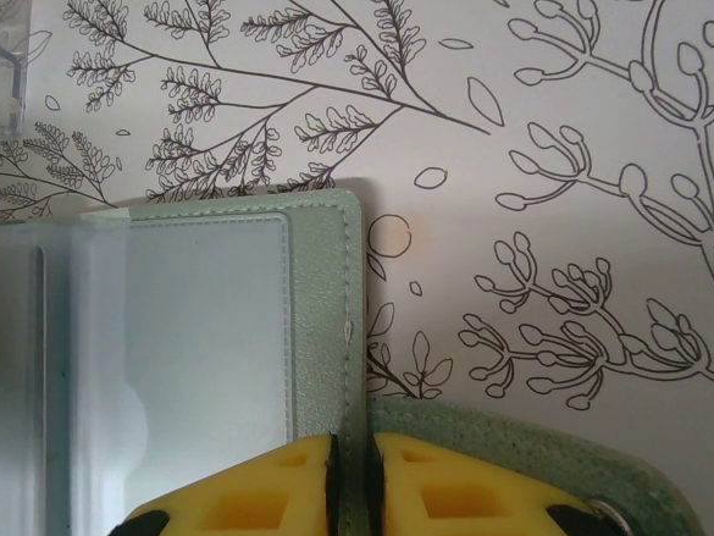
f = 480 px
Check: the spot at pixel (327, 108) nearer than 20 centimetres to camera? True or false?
True
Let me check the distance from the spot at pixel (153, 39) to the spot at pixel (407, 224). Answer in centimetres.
8.3
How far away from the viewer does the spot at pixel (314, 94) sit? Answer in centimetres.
10.3
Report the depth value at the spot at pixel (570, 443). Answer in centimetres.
8.2
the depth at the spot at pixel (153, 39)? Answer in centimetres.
12.0
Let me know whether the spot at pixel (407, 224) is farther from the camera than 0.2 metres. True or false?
False
